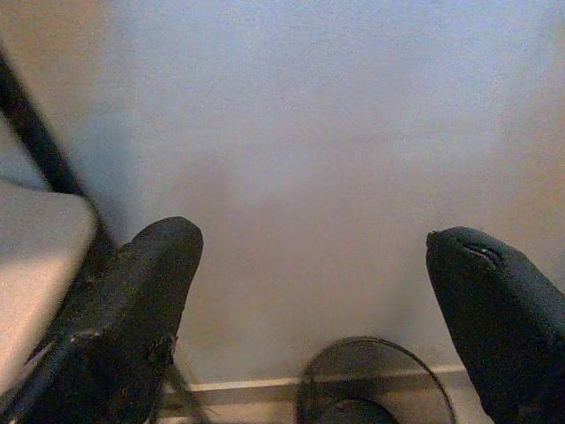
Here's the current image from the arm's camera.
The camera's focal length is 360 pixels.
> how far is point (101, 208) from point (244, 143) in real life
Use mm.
188
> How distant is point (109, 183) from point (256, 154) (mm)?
166
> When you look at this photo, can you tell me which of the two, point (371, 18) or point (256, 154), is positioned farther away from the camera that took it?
point (256, 154)
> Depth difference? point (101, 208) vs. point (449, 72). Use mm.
73
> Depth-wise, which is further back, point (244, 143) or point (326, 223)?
point (326, 223)
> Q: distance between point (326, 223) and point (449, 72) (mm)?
222
